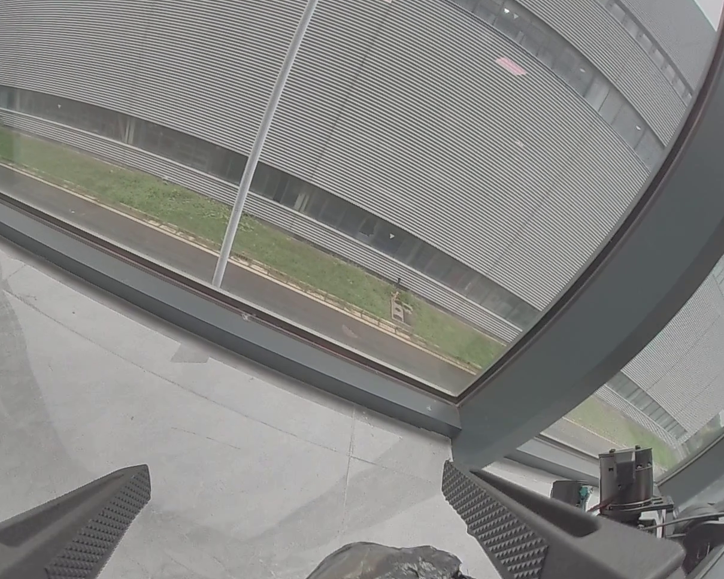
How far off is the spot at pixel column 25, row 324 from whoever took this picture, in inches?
Around 13.3 in.

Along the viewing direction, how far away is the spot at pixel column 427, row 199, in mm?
It's about 516 mm away.

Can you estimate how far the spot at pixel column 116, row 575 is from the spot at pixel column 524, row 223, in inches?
They're about 31.2 in apart.

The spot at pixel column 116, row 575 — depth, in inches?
About 7.8 in.

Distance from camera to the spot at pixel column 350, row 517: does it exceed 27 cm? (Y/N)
Y

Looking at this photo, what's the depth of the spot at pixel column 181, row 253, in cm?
Maybe 55.2 cm.

